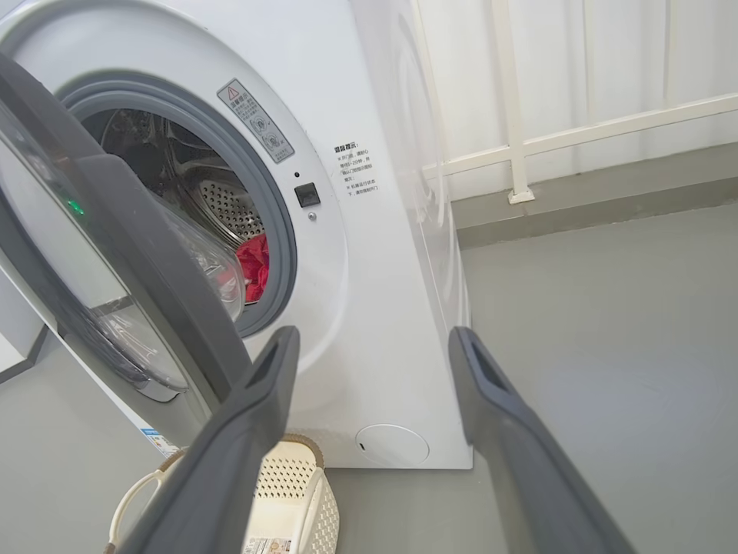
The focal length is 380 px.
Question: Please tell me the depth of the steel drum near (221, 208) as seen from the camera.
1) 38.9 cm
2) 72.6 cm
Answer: 2)

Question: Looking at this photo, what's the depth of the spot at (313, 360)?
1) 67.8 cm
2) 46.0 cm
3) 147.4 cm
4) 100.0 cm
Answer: 2)

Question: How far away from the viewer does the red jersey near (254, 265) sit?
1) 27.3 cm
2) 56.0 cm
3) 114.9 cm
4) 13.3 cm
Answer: 2)

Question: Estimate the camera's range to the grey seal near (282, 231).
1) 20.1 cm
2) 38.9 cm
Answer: 2)

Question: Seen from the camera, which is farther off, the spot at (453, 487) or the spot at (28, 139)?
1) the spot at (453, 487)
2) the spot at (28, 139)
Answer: 1)

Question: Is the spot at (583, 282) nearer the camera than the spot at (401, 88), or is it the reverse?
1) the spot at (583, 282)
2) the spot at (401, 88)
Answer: 2)

